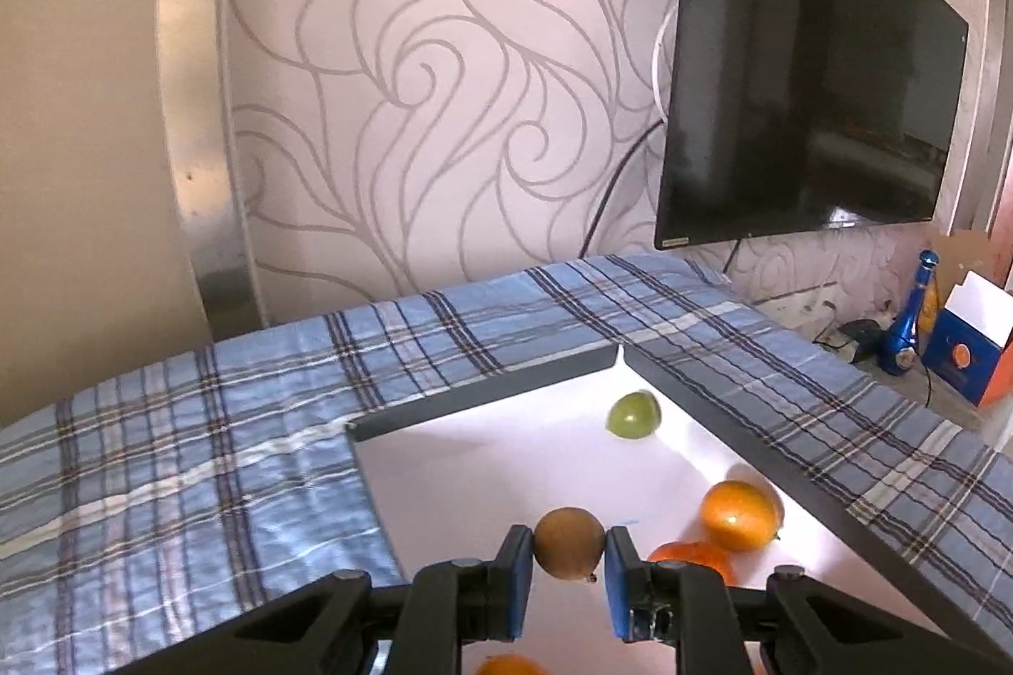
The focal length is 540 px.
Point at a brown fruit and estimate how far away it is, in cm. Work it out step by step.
Location: (568, 535)
Edge pixels: (569, 507), (569, 579)
Size in the image = 579 - 507 = 72 px
Real size ≈ 2.0 cm
Distance from the camera = focal length * real size / size in the image = 540 * 2.0 / 72 = 15.0 cm
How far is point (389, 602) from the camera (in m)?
0.088
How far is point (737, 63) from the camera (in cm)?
51.2
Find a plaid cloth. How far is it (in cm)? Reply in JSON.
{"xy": [192, 486], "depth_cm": 25.8}
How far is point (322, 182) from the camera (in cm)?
44.4
